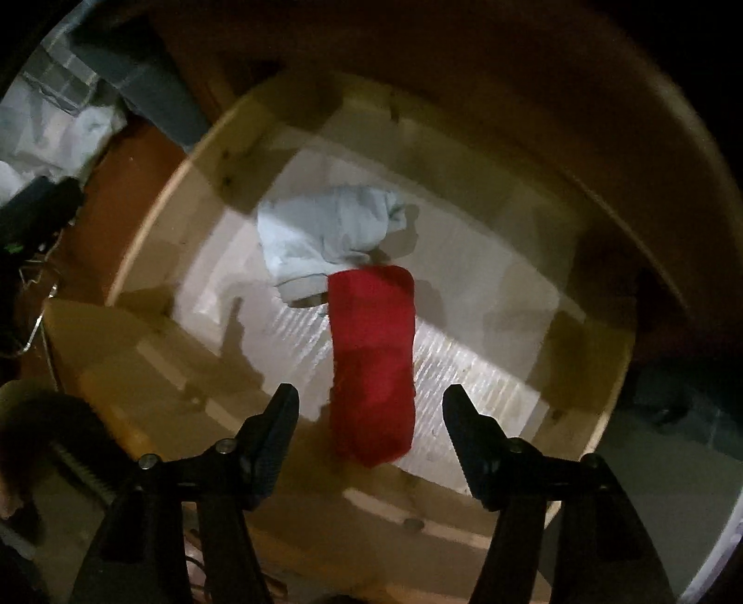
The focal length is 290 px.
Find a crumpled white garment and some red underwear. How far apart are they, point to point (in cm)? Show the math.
Crumpled white garment: at (324, 232), depth ≈ 17.7 cm
Red underwear: at (371, 363), depth ≈ 16.3 cm
Offset in the image plane ≈ 8.6 cm
Depth offset = 17.7 - 16.3 = 1.4 cm
Distance = sqrt(offset in the image plane^2 + depth offset^2) = sqrt(8.6^2 + 1.4^2) = 8.7 cm
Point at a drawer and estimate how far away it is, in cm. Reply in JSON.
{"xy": [153, 278], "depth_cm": 17.8}
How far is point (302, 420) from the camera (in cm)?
20.3
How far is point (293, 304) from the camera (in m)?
0.214
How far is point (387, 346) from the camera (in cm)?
16.5
